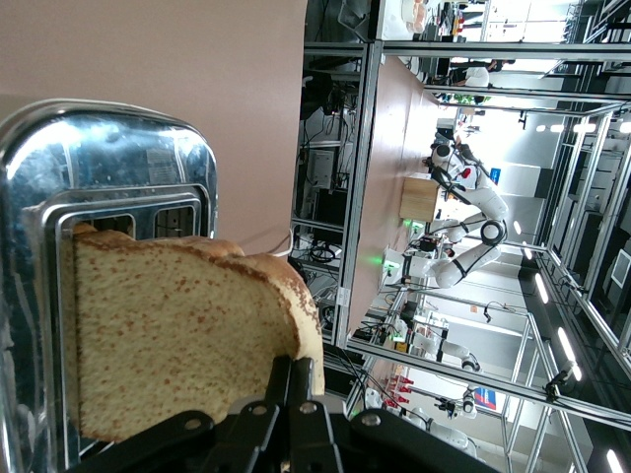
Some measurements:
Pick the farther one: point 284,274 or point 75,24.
point 75,24
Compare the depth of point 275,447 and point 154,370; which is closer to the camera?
point 275,447
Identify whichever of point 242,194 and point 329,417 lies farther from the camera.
point 242,194
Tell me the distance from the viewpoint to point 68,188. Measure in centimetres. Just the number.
17.0
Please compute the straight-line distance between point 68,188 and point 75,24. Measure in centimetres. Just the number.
25.5
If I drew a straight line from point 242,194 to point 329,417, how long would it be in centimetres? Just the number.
55.6
